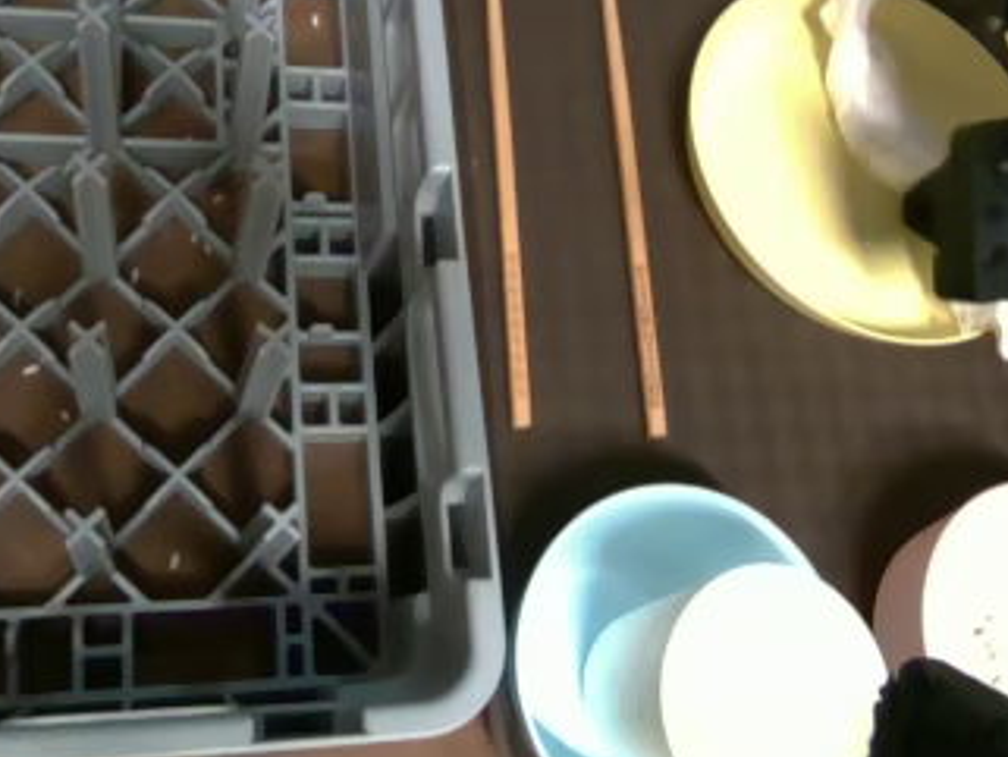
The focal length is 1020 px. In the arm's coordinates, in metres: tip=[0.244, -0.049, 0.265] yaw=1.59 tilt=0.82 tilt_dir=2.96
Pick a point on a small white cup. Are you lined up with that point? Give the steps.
Small white cup: at (733, 673)
Where the gripper would land, going straight down: (219, 714)
Offset right in the image ≈ 0.148 m
Offset up in the image ≈ 0.013 m
Image right, in the arm's axes = (cos(yaw), sin(yaw)) = (cos(1.59), sin(1.59)) = (-0.019, 1.000)
Image up, in the arm's axes = (-sin(yaw), cos(yaw)) = (-1.000, -0.019)
Move = offset right × image right + offset up × image up = 0.148 × (-0.019, 1.000) + 0.013 × (-1.000, -0.019) = (-0.016, 0.148) m
New position = tip + move = (0.244, -0.049) + (-0.016, 0.148) = (0.228, 0.099) m
Distance to move = √((-0.016)² + 0.148²) = 0.149 m
Lined up (within 0.02 m)? 0.149 ≥ 0.02, so no
